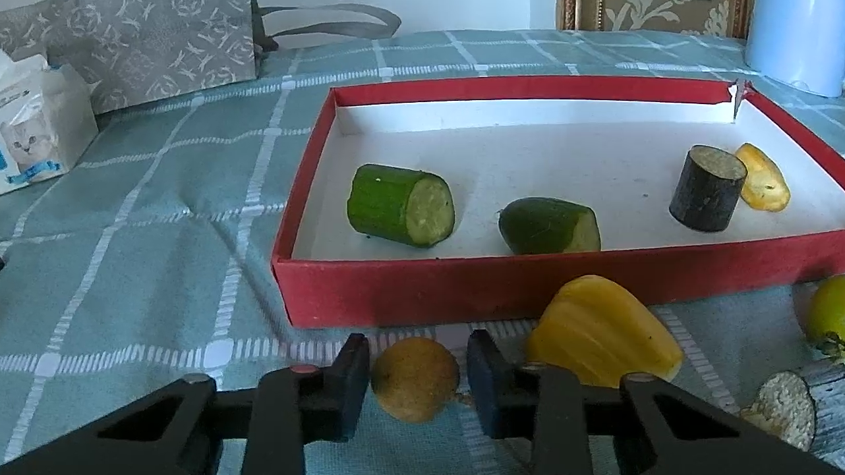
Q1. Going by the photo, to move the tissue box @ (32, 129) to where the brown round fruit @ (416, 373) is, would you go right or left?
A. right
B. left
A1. A. right

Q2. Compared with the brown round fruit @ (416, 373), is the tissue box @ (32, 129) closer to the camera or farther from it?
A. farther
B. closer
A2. A. farther

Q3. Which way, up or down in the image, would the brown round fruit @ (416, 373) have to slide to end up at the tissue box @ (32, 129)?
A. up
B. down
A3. A. up

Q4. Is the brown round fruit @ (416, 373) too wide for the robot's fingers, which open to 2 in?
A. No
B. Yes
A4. A. No

